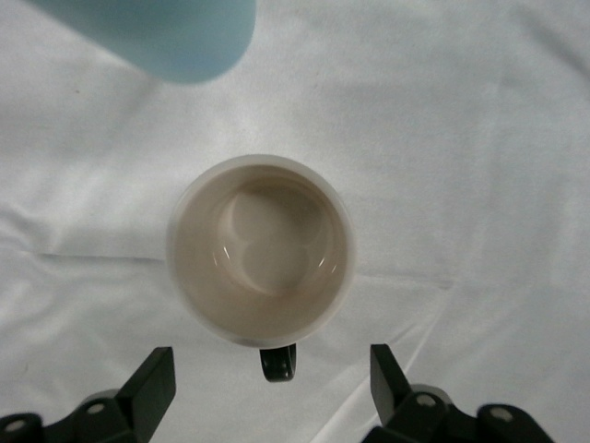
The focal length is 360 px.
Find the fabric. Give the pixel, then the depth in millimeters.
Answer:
[461, 138], 248 millimeters
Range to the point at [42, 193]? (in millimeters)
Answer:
261 millimeters
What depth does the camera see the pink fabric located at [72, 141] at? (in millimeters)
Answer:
Pink fabric not visible
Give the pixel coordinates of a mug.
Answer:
[260, 248]
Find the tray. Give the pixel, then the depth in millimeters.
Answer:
No tray in this image
